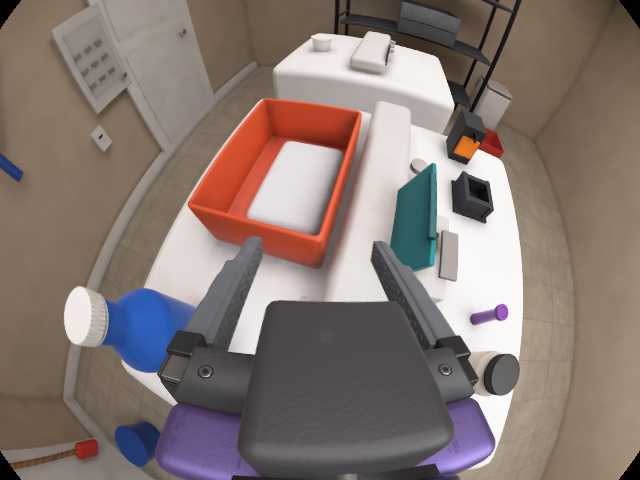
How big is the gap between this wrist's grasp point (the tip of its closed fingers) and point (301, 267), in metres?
0.24

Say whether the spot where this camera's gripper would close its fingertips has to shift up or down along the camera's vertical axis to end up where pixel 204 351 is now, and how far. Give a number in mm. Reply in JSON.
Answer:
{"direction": "down", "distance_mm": 26}

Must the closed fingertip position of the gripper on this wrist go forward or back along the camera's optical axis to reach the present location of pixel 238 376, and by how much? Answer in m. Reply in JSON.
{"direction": "back", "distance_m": 0.118}

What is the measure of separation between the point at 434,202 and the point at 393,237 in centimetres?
9.0

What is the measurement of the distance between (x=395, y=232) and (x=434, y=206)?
0.281 ft

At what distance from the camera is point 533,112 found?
1766 millimetres

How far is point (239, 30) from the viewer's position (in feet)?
6.31

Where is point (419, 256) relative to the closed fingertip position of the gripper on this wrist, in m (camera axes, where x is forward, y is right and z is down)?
(0.084, 0.118, 0.013)

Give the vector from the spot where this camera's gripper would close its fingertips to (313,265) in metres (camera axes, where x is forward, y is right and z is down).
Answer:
(0.210, -0.009, 0.035)

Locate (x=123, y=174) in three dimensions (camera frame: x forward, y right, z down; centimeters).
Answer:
(137.3, -163.1, -54.4)

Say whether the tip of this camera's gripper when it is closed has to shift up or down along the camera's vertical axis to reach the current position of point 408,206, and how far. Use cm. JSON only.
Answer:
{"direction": "up", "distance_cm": 5.6}

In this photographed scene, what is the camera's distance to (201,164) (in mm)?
1724

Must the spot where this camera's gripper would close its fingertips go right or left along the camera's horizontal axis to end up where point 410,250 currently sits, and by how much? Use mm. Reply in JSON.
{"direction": "right", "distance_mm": 115}

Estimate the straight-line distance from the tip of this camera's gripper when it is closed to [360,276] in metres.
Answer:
0.16

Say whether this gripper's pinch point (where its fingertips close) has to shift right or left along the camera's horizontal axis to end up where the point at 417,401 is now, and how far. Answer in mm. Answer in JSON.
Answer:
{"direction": "right", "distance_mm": 16}

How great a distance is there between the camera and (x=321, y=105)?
0.41 metres

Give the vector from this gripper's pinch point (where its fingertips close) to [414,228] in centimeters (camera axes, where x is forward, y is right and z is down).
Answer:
(11.6, 12.5, -2.2)

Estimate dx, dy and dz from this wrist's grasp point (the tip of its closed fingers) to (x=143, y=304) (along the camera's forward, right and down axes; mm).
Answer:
(13, -178, 59)

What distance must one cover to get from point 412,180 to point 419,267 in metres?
0.16

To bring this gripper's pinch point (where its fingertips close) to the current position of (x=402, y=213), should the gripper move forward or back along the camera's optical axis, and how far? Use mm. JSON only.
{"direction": "forward", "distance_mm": 161}
